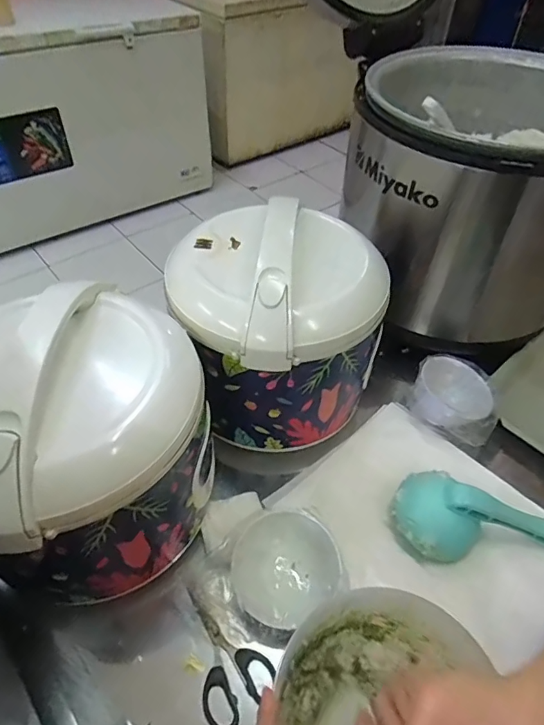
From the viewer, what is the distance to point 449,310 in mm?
759

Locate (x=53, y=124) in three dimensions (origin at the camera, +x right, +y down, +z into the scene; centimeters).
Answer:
(-97.7, -106.6, 211.4)

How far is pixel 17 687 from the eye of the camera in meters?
0.420

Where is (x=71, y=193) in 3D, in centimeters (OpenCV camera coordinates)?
(-97.9, -82.8, 230.9)

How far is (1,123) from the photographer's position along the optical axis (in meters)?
1.982

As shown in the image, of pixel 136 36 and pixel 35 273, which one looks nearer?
pixel 136 36

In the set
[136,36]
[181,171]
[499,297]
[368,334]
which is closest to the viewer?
[368,334]

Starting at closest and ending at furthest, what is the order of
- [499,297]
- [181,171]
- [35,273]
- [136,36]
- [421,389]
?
[421,389]
[499,297]
[136,36]
[35,273]
[181,171]

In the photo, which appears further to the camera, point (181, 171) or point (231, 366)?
point (181, 171)

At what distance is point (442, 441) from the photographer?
0.620 m

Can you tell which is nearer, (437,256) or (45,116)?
(437,256)

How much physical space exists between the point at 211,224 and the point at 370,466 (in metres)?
0.356

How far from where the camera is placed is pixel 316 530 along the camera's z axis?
50.3 cm

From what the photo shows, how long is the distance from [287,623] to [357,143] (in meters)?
0.562

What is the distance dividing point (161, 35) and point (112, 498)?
7.795 ft

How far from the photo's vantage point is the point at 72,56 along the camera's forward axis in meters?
1.980

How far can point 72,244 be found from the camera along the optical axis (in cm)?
239.0

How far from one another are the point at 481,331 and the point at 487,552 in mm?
380

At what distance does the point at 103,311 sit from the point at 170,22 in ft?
7.768

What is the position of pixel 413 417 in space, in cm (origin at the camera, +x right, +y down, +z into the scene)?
(19.2, 7.4, 64.0)

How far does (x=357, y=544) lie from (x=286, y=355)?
9.04 inches

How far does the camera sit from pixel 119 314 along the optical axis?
431 mm

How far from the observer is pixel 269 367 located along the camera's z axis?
0.459 meters
